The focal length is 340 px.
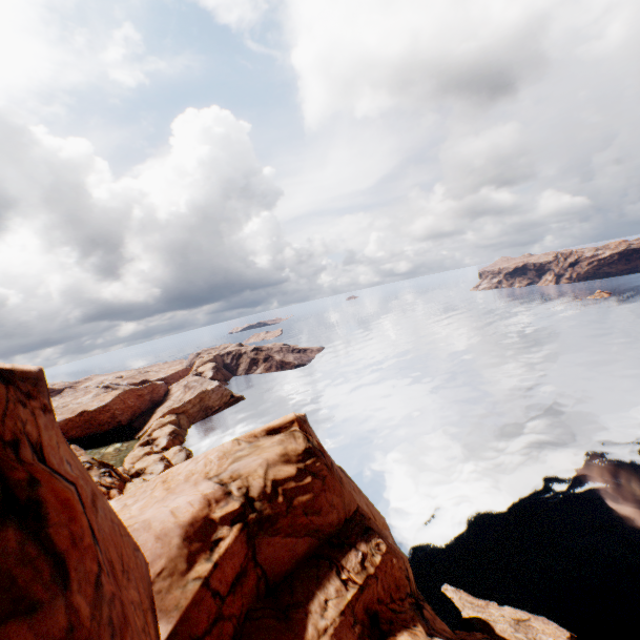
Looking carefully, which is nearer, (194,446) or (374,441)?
(374,441)

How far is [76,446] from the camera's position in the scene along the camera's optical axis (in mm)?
72374

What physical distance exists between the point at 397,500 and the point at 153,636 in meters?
39.7

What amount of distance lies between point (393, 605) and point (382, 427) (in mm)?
46803

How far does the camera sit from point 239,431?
7441 centimetres

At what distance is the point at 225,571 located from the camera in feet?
43.4

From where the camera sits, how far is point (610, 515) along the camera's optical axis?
31978 mm

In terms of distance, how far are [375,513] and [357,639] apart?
13632mm

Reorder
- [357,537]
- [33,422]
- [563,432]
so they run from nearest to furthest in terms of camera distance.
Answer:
[33,422], [357,537], [563,432]

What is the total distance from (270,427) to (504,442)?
40033mm

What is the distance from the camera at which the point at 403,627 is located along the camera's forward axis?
14.1 meters

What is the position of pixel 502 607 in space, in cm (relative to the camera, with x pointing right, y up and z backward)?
(1449, -2286, -2621)

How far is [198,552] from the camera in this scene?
13385 mm

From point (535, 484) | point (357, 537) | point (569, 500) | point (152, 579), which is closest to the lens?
point (152, 579)

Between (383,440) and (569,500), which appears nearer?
(569,500)

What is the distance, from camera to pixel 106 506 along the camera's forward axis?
735cm

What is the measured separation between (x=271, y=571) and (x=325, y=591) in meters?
2.49

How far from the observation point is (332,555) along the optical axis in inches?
631

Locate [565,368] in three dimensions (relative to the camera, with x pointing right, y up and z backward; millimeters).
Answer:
(49691, -9950, -66787)

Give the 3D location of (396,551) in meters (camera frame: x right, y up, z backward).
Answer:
(4.04, -12.18, -17.50)

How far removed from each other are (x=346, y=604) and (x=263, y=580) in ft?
11.9

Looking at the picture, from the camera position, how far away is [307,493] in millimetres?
17602

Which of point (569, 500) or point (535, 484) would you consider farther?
point (535, 484)
